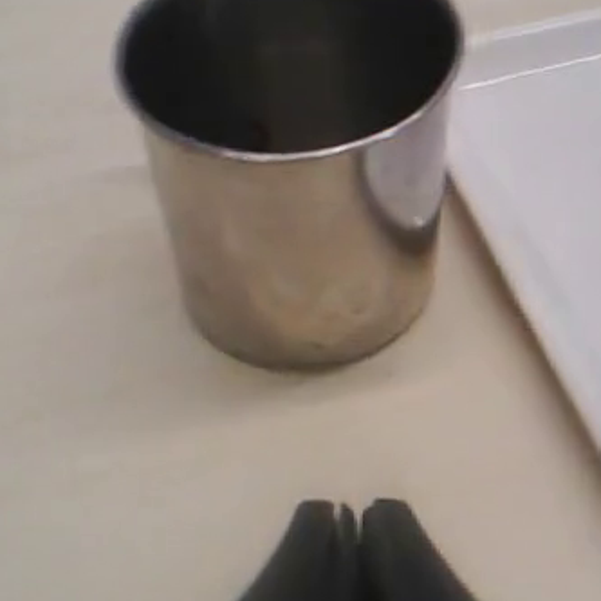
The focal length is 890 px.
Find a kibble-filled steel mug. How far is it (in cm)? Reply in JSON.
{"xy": [289, 94], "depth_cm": 25.7}
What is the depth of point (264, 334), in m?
0.24
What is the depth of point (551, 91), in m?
0.32
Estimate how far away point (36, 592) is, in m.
0.21
